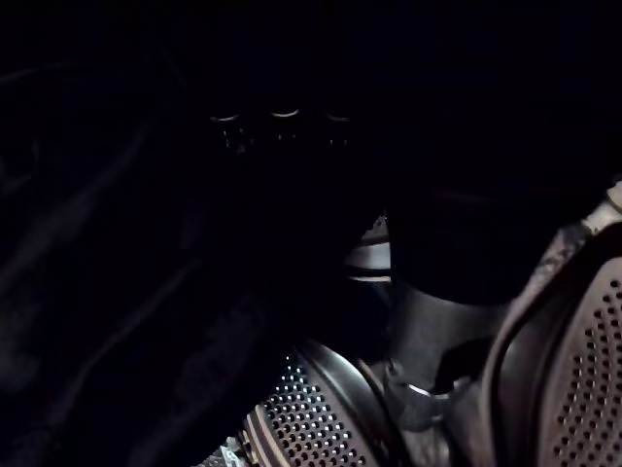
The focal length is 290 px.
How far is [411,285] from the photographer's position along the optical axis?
0.254ft

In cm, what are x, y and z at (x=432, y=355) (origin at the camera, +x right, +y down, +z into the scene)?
(3.6, 3.6, 9.2)

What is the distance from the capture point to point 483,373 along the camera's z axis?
0.835ft

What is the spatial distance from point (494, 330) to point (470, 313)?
0.017 metres

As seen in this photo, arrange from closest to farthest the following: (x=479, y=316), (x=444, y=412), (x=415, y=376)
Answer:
1. (x=479, y=316)
2. (x=415, y=376)
3. (x=444, y=412)

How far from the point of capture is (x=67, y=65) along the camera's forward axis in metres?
0.061

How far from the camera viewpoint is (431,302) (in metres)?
0.078

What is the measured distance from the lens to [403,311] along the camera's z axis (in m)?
0.084

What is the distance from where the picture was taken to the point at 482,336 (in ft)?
0.273

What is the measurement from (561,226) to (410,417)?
4.45 inches

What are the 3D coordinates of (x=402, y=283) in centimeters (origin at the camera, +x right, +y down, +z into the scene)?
(2.2, 1.1, 7.9)

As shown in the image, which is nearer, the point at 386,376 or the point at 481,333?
the point at 481,333

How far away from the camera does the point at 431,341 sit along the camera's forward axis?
88 mm

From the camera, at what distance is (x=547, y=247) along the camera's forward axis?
6.9cm

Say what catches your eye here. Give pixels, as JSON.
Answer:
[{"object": "perforated drum", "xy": [322, 413]}]

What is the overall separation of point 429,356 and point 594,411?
0.851 feet

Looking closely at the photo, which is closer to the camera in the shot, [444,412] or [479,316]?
[479,316]

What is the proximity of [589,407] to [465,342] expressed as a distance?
0.259 meters
